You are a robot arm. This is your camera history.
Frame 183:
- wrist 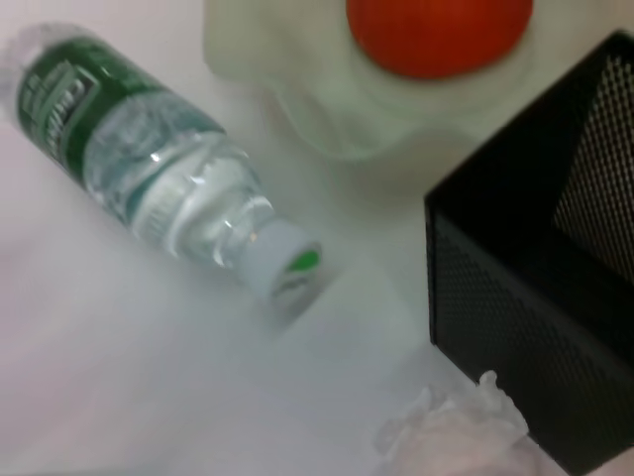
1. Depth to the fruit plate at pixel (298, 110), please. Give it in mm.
264 millimeters
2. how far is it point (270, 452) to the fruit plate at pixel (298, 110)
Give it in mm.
143 millimeters
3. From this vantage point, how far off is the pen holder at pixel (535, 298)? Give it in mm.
138 millimeters
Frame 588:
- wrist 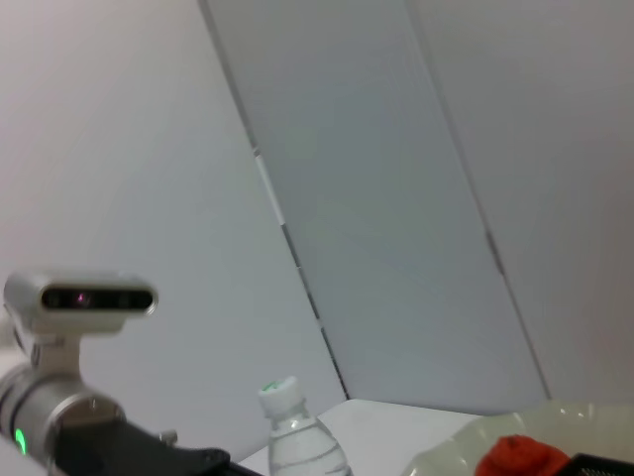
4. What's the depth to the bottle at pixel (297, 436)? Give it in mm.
442 millimeters
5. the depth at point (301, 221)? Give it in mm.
924 millimeters
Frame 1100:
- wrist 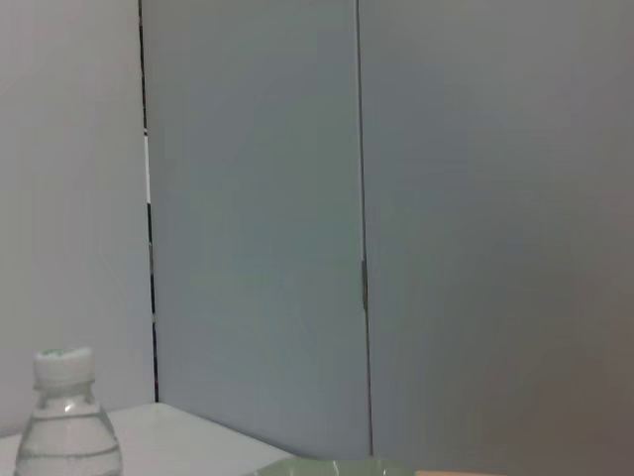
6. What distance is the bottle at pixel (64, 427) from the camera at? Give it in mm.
339 millimeters
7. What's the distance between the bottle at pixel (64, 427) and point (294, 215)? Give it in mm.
346 millimeters
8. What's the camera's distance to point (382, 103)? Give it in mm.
542 millimeters
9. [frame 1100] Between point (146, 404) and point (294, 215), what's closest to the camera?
point (294, 215)
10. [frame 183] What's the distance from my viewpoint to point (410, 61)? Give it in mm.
288 millimeters
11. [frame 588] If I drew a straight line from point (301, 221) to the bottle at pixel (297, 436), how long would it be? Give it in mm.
512 millimeters
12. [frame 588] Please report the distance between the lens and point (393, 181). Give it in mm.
718 millimeters
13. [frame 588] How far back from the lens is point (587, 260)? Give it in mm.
541 millimeters
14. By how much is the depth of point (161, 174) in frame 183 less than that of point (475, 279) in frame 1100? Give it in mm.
239 millimeters
